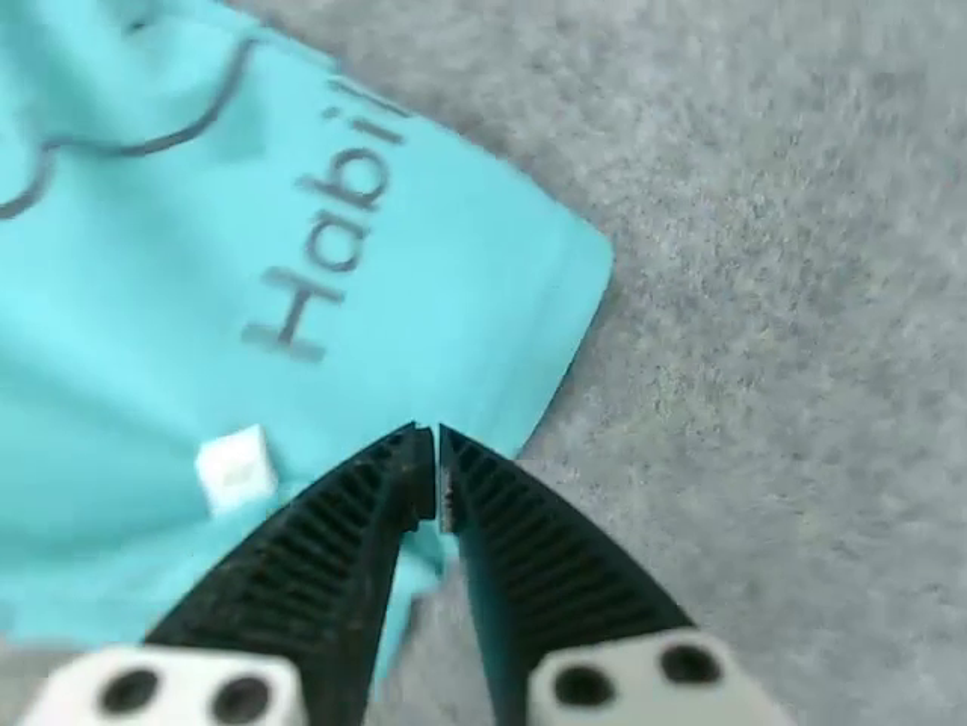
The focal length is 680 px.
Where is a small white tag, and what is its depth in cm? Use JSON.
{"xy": [233, 465], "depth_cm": 15.9}
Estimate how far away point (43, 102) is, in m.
0.150
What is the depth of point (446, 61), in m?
0.176
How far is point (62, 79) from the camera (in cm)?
15.1
